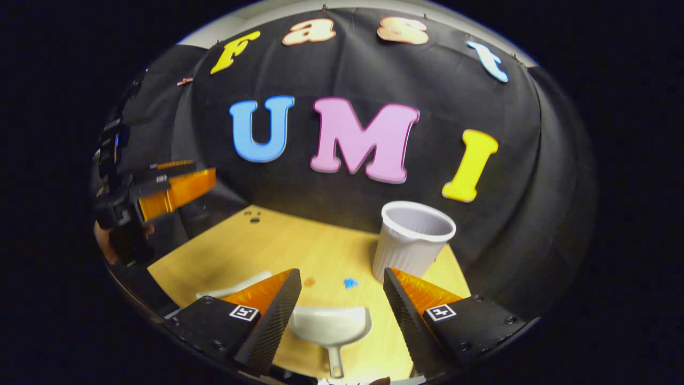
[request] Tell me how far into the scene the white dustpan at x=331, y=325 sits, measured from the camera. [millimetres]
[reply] Its depth is about 311 millimetres.
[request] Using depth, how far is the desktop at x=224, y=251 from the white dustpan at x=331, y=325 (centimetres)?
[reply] It's about 49.4 centimetres.
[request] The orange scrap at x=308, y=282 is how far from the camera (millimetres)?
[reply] 467 millimetres.
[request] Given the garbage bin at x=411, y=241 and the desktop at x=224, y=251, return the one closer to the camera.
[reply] The garbage bin is closest.
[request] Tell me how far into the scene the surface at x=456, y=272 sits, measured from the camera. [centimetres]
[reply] Maybe 48.6 centimetres.
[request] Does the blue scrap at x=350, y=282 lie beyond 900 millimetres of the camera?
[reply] no
